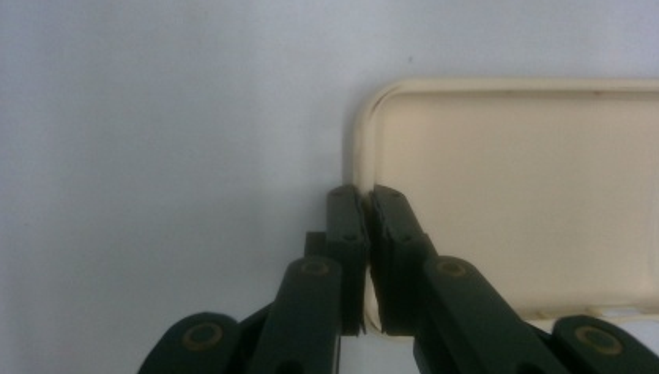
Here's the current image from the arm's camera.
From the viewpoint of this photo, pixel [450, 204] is 0.10 metres away.
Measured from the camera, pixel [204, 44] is 0.10 metres away.
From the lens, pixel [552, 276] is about 0.11 metres away.
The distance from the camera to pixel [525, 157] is 0.11 metres.
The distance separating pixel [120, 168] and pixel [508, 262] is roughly 0.12 metres.
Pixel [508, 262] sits 0.10 metres from the camera.
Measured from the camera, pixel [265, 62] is 0.10 metres away.
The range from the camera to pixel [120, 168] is 0.10 metres.
